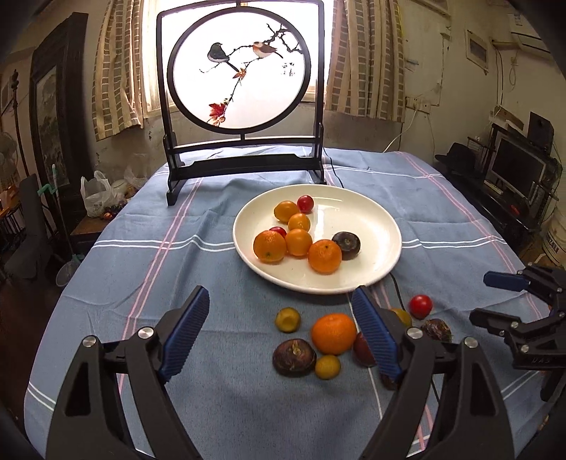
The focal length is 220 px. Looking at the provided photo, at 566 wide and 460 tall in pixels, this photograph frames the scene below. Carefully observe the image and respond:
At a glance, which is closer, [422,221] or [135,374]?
[135,374]

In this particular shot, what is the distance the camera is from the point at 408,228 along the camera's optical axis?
363 millimetres

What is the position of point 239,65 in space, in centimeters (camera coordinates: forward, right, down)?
(34.1, -8.3, -33.9)

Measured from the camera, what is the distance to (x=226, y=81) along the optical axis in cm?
35.8

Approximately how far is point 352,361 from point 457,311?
6.53 inches

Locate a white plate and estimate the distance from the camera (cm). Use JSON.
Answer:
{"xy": [375, 226], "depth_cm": 34.5}

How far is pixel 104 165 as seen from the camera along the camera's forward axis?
107.2cm

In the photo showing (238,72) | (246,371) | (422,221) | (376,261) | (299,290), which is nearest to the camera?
(246,371)

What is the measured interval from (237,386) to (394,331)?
0.169 meters

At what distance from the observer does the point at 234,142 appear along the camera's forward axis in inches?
17.51

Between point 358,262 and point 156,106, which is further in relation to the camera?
point 156,106

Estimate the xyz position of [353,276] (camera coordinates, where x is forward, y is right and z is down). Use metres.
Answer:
(0.271, 0.097, 0.058)

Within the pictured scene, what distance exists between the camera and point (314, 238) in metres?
0.337

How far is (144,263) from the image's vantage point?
0.291 m

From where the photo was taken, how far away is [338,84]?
824mm

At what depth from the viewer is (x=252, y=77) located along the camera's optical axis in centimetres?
36.3

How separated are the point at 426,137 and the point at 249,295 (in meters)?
1.405

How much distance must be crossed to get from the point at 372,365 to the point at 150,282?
0.299 metres

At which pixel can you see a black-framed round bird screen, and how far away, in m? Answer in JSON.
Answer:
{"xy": [241, 81], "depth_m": 0.365}
